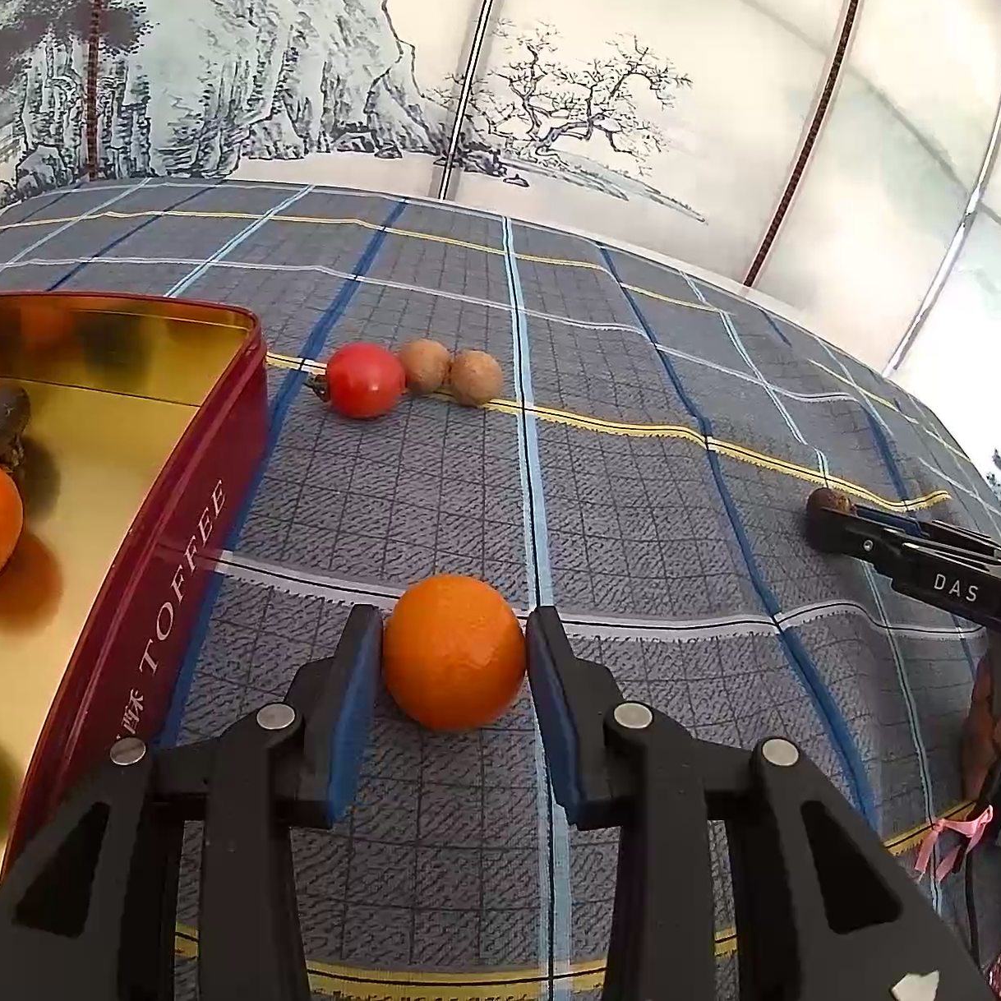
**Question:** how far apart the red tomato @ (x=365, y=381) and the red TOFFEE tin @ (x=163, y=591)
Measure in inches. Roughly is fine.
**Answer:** Best guess: 4 in.

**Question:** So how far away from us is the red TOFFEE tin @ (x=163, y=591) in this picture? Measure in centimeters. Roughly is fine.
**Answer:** The depth is 11 cm.

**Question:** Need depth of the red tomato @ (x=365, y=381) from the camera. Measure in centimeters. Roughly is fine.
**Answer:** About 19 cm from the camera.

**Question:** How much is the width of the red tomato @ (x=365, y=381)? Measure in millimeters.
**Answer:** roughly 32 mm

